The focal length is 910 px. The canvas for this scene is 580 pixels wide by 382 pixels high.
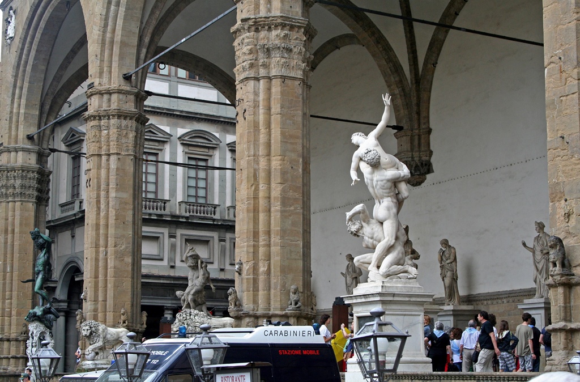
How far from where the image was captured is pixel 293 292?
14141mm

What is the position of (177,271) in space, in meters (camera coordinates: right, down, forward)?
(-4.34, 3.09, 35.12)

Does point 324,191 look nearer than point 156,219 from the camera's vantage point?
Yes

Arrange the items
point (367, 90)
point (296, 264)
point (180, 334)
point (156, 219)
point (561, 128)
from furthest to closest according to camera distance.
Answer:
point (156, 219)
point (367, 90)
point (296, 264)
point (180, 334)
point (561, 128)

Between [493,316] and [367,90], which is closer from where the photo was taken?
[493,316]

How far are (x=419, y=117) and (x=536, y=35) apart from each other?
4.74 metres

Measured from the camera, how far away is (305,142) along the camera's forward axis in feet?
48.9

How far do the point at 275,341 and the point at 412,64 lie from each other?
1608cm

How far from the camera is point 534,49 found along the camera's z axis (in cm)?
2195

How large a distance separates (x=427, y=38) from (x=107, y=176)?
993 cm

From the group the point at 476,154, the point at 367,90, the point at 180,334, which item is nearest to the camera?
the point at 180,334

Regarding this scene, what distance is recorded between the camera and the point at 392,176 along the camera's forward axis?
12195mm

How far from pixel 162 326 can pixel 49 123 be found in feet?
22.7

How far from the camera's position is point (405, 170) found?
12.4 metres

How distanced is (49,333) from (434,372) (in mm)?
15964

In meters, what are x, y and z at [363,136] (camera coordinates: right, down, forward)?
(1.01, -0.74, 12.43)

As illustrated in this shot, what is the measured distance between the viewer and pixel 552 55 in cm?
966

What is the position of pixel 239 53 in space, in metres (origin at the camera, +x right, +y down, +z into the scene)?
(-0.83, -2.25, 14.91)

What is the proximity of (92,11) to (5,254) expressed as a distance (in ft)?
27.6

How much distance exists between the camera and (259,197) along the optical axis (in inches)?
571

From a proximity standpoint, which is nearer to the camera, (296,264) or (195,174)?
(296,264)

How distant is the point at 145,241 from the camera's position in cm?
3453

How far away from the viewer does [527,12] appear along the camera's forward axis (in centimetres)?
2212
